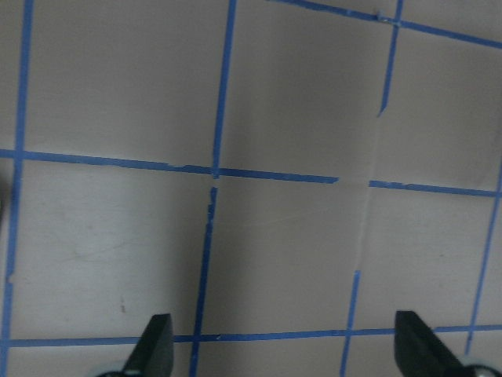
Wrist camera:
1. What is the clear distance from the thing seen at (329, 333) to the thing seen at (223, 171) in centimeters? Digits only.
22.8
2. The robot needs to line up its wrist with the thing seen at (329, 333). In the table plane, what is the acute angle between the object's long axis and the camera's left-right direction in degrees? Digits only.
5
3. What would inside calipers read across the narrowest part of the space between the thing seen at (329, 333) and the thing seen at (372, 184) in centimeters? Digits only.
22.8
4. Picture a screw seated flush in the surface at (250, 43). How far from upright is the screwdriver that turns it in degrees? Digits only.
0
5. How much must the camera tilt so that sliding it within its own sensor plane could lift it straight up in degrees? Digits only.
75
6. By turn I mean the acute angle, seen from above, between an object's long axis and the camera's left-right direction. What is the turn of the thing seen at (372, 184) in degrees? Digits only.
6
